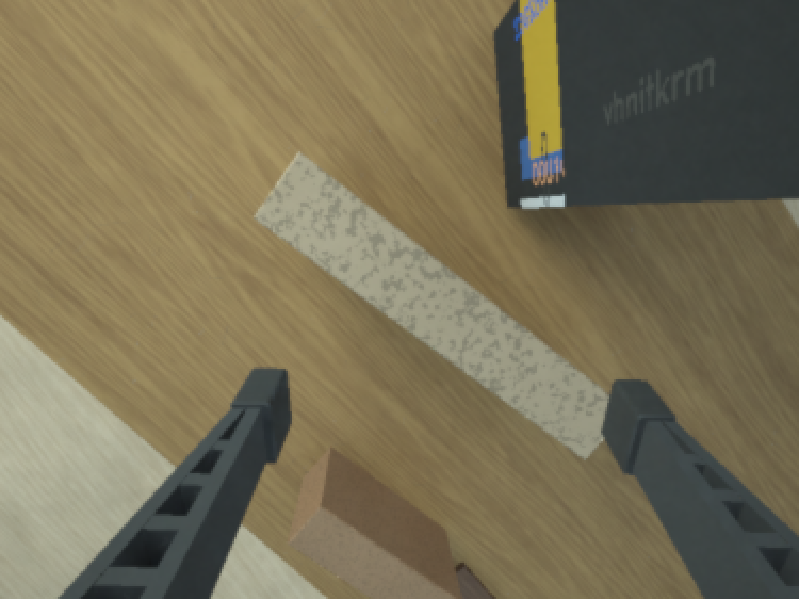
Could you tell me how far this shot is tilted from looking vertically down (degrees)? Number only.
10
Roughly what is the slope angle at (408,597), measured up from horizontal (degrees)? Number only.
0
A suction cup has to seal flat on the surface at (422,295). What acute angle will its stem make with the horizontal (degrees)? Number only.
90
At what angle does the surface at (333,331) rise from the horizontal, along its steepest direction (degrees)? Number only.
0
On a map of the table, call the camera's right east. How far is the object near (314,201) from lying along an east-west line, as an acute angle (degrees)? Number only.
37
